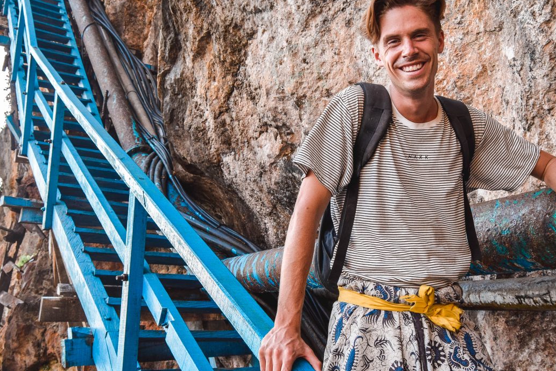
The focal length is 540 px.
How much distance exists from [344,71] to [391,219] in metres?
2.19

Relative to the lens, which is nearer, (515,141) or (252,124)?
(515,141)

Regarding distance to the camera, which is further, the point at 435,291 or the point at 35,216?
the point at 35,216

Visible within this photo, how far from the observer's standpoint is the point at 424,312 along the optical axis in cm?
155

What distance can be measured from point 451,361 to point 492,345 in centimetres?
116

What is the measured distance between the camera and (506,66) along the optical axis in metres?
2.67

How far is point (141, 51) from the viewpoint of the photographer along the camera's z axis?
796 centimetres

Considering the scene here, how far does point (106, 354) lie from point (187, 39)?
304 cm

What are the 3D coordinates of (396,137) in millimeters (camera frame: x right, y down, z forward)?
(371, -149, 1668)

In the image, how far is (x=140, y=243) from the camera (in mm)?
2824

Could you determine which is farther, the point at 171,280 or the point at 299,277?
the point at 171,280

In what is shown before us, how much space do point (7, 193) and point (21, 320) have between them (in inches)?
157

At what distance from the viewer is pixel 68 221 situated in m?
4.43

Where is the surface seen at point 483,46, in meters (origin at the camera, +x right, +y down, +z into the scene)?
(1.10, -0.74, 2.82)

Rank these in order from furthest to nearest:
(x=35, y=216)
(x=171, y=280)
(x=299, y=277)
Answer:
(x=35, y=216) > (x=171, y=280) > (x=299, y=277)

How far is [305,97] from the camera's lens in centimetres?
390

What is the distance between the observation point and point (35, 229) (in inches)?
266

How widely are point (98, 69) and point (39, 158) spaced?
6.75ft

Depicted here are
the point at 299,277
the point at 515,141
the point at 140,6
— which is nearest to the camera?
the point at 299,277

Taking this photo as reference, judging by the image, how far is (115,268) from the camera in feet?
21.6

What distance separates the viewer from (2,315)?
850 cm

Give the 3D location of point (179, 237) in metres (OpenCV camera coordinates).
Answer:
(-0.42, 0.22, 2.34)

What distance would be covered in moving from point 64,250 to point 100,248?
35 cm
